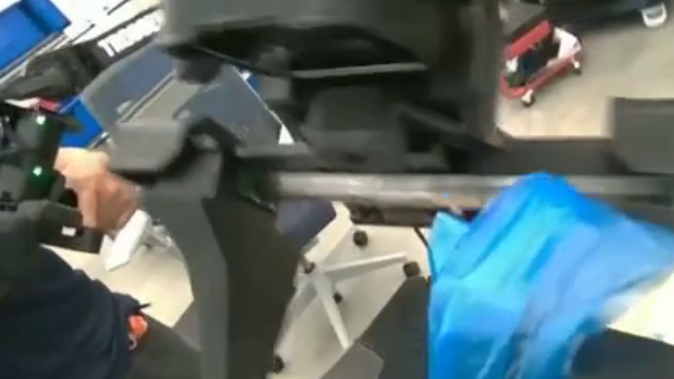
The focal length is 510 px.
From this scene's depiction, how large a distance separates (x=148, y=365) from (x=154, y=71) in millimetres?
1131

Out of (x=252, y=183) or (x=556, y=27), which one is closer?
(x=252, y=183)

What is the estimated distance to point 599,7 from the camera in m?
2.32

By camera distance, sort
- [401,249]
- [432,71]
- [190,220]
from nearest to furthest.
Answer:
[432,71], [190,220], [401,249]

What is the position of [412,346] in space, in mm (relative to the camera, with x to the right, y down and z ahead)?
(11, 23, 72)

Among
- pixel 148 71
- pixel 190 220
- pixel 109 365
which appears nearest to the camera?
pixel 190 220

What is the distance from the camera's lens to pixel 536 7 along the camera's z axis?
2322mm

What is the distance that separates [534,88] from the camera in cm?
225.5

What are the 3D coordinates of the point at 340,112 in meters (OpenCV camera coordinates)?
(0.001, -0.021, 0.139)

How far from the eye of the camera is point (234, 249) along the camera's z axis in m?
0.15

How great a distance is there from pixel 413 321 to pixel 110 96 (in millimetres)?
1791

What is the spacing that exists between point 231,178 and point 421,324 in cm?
9.2

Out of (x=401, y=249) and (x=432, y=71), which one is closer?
(x=432, y=71)

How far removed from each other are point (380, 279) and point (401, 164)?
183.5 cm

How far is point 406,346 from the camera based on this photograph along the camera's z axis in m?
0.07

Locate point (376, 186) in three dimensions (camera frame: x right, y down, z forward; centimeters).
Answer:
(1.2, -0.1, 15.1)

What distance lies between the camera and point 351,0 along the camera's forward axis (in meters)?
0.10

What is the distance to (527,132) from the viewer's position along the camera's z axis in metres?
2.14

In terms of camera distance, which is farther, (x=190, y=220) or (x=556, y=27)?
(x=556, y=27)

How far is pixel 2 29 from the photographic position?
2716mm

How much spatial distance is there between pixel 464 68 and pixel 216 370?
107 millimetres

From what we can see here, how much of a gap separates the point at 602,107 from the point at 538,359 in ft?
7.30

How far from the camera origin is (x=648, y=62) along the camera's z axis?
80.05 inches
